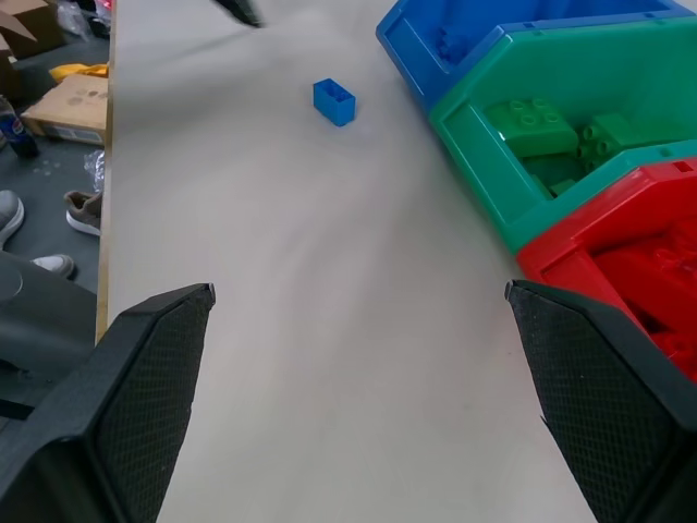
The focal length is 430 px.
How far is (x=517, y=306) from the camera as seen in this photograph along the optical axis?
10.1cm

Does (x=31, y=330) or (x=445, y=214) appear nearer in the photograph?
(x=445, y=214)

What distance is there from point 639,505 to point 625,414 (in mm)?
12

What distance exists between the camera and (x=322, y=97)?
325mm

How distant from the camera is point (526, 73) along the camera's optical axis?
253mm

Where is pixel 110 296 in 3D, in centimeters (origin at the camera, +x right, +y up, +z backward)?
(-12.9, -2.1, -23.7)

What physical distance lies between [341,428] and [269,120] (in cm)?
24.0

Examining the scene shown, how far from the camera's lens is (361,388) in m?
0.208

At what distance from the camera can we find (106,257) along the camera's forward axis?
253 millimetres

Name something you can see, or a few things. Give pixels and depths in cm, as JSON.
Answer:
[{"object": "blue block", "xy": [332, 101], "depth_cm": 31.5}]

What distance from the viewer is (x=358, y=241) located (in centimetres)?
26.4

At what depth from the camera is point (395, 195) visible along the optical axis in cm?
28.7

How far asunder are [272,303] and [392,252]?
7.7 cm

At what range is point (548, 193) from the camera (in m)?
0.260

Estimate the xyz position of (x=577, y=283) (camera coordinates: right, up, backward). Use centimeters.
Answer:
(10.8, -1.1, -19.5)

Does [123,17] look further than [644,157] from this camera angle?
Yes

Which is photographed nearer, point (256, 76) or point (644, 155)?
point (644, 155)

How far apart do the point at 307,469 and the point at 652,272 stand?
178 millimetres
